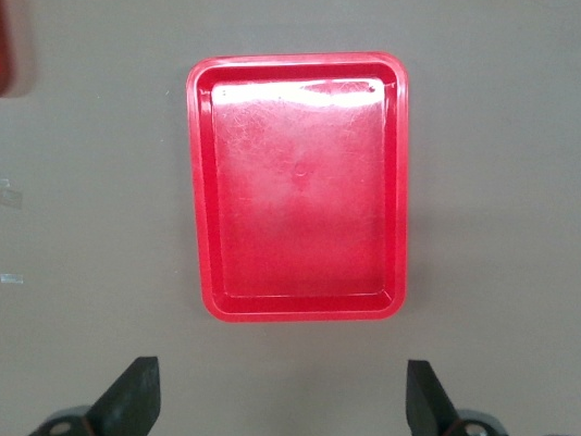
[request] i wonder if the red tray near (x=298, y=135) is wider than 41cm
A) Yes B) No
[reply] B
